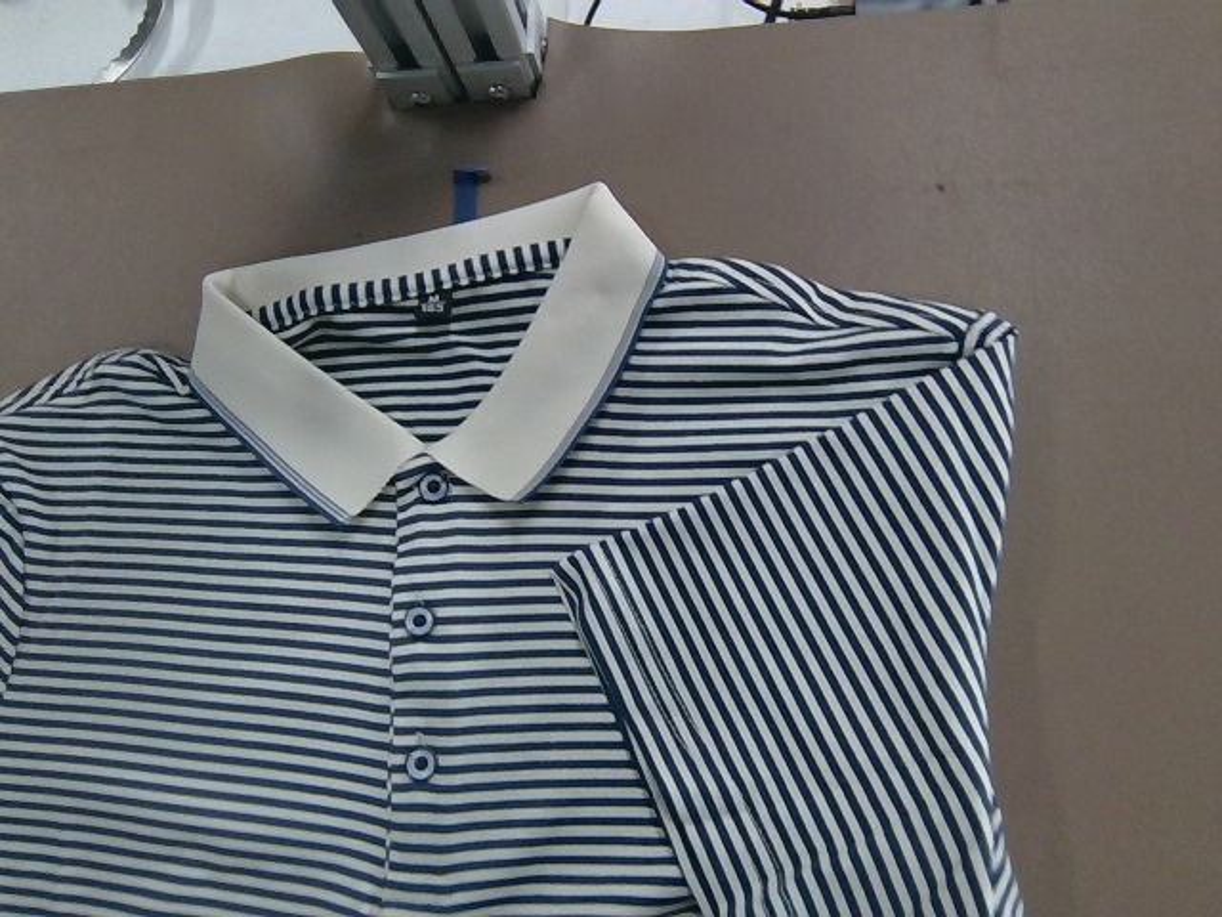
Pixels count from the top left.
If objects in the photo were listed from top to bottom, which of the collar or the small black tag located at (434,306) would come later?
the collar
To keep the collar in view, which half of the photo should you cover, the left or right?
right
